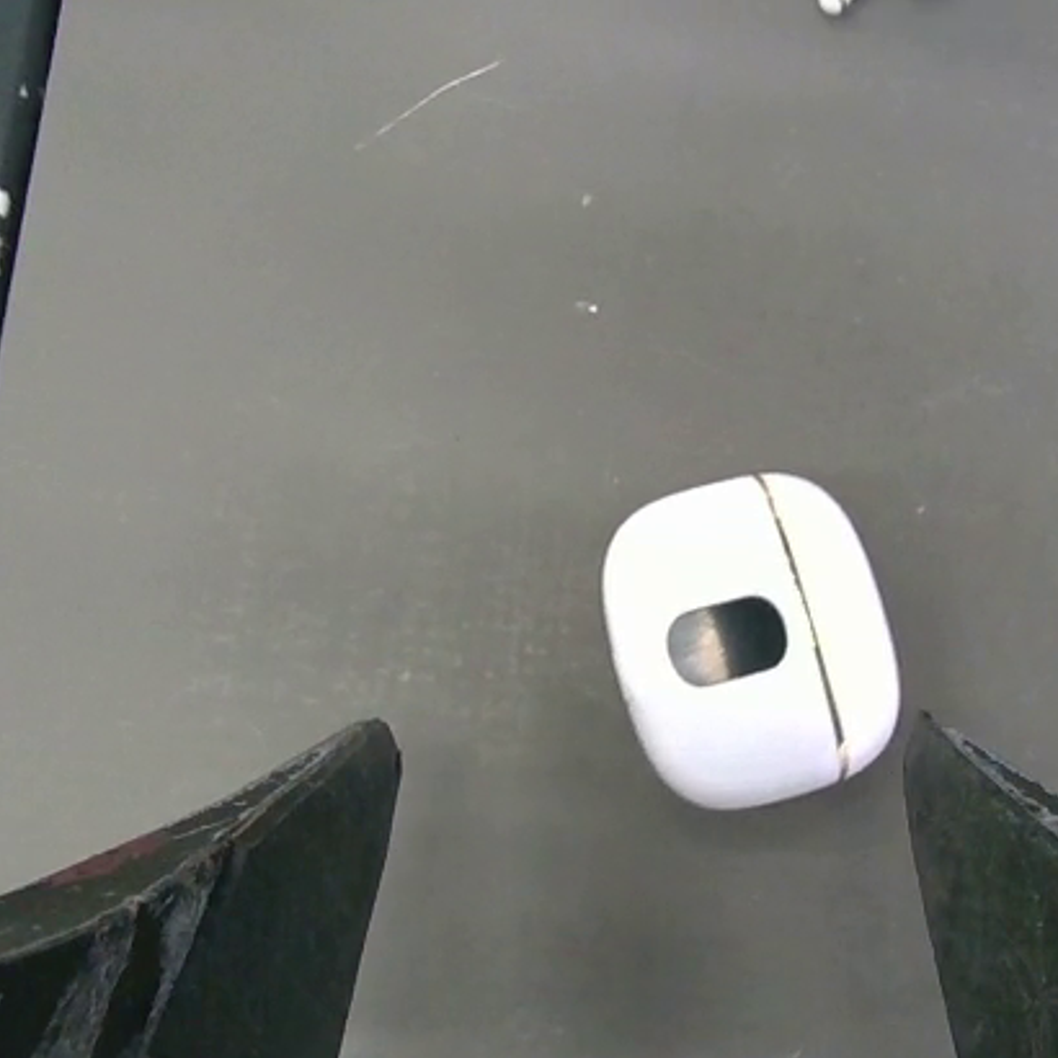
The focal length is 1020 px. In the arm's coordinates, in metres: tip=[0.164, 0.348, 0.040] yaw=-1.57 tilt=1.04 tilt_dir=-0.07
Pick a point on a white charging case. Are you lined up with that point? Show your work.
White charging case: at (741, 605)
Spot straight below the gripper: (642, 753)
Offset right in the picture ~ 0.015 m
Offset up in the picture ~ 0.023 m
Picture right, in the arm's axes = (cos(yaw), sin(yaw)) = (cos(-1.57), sin(-1.57)) = (0.001, -1.000)
Picture up, in the arm's axes = (-sin(yaw), cos(yaw)) = (1.000, 0.001)
Move = offset right * picture right + offset up * picture up = 0.015 * (0.001, -1.000) + 0.023 * (1.000, 0.001) = (0.023, -0.015) m
New position = tip + move = (0.164, 0.348) + (0.023, -0.015) = (0.187, 0.333) m
Length of the move = sqrt(0.023**2 + (-0.015)**2) = 0.027 m
Lined up (within 0.02 m)? 0.027 >= 0.02, so no
